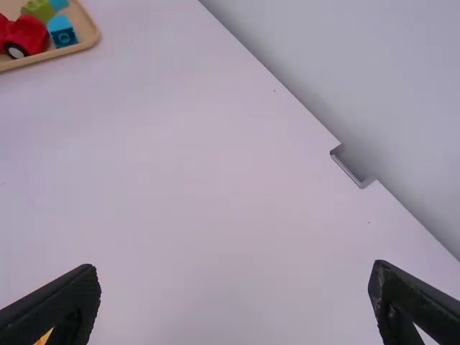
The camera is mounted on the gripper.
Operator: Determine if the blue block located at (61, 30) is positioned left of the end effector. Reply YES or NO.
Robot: YES
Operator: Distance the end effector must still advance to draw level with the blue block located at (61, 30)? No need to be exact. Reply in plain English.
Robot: Approx. 35 centimeters.
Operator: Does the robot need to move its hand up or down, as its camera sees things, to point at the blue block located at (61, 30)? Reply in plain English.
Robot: Go up.
